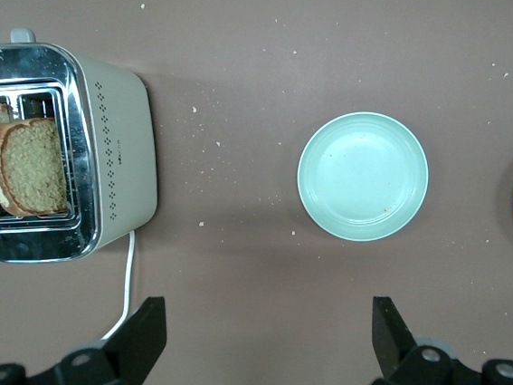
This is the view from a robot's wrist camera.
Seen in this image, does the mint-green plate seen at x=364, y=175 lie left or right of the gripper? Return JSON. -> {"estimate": "right"}
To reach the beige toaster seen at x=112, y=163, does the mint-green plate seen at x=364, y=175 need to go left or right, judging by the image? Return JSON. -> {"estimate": "left"}
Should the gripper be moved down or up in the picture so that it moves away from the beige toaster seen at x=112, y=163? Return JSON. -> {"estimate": "down"}
